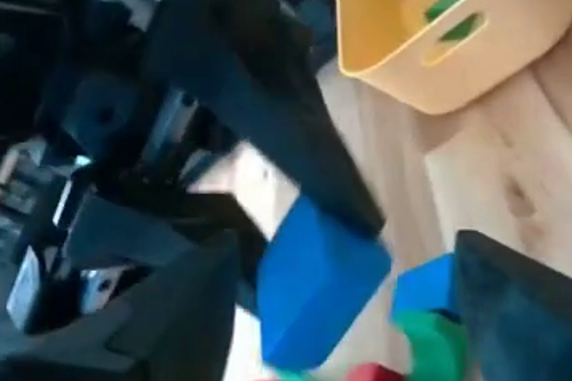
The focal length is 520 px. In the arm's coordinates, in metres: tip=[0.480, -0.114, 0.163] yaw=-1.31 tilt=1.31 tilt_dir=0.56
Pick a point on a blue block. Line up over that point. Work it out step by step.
Blue block: at (318, 280)
Where the gripper would land: (358, 260)
Gap right in the picture ≈ -0.008 m
Gap up in the picture ≈ -0.003 m
Picture right, in the arm's axes = (cos(yaw), sin(yaw)) = (cos(-1.31), sin(-1.31)) = (0.258, -0.966)
Picture up, in the arm's axes = (-sin(yaw), cos(yaw)) = (0.966, 0.258)
Move = gap right × picture right + gap up × picture up = -0.008 × (0.258, -0.966) + (-0.003) × (0.966, 0.258) = (-0.005, 0.007) m
Goal = tip + move = (0.480, -0.114) + (-0.005, 0.007) = (0.475, -0.107) m
Distance to move = √((-0.005)² + 0.007²) = 0.009 m
Lined up before moving (within 0.02 m)? 0.009 < 0.02, so yes
